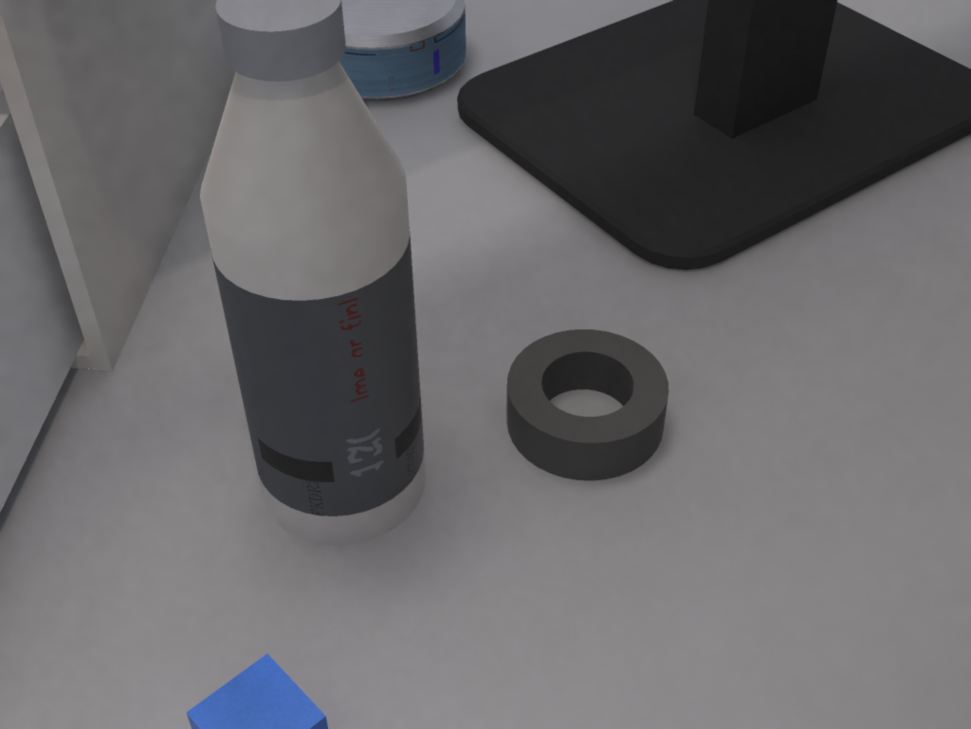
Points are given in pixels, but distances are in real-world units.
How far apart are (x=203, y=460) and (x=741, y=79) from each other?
281mm

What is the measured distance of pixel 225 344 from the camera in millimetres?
460

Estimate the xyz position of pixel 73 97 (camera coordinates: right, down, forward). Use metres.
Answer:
(-0.138, -0.089, 0.402)

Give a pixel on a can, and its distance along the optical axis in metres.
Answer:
(402,46), 0.562 metres

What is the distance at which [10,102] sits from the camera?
0.370m

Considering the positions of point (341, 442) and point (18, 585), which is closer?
point (341, 442)

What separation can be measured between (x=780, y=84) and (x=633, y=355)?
0.185 metres

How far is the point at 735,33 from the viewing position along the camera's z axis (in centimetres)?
51.1

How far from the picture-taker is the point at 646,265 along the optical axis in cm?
49.2

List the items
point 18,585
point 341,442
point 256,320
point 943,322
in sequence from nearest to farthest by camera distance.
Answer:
point 256,320
point 341,442
point 18,585
point 943,322

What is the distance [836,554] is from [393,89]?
313 mm

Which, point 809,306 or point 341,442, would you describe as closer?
point 341,442

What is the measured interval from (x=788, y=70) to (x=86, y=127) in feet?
0.995

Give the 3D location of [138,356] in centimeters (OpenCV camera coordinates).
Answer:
(-13.1, -0.3, 45.6)

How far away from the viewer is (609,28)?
0.614m

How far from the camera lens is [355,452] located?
36.1 cm

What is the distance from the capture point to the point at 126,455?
41.9 cm

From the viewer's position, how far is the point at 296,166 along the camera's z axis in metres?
0.298
